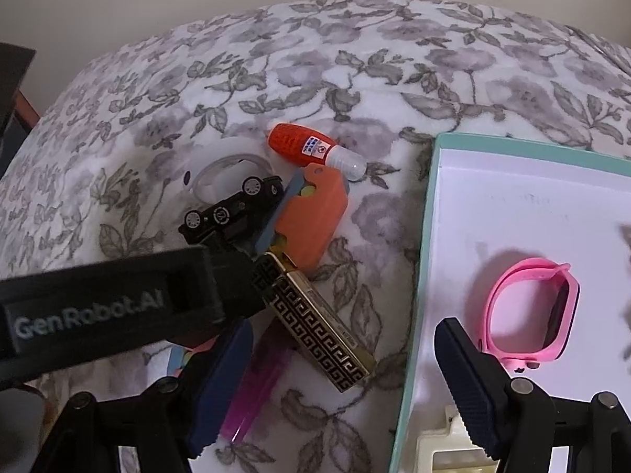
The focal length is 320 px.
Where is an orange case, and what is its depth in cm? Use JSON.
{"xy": [309, 219], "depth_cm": 18.4}
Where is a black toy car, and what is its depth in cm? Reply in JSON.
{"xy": [237, 217], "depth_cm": 18.9}
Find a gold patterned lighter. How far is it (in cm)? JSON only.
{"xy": [286, 290], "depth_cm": 15.5}
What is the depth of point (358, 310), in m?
0.175
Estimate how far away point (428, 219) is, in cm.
16.1
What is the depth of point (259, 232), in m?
0.193
